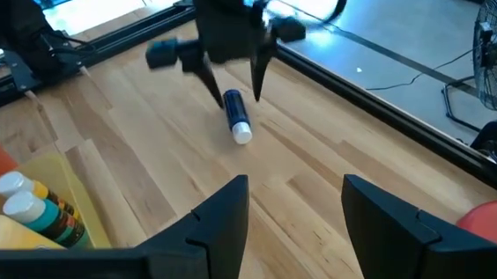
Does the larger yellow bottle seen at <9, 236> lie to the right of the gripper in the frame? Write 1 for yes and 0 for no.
0
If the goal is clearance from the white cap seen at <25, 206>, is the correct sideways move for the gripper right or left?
right
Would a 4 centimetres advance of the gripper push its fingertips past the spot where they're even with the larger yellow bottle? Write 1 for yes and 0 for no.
0
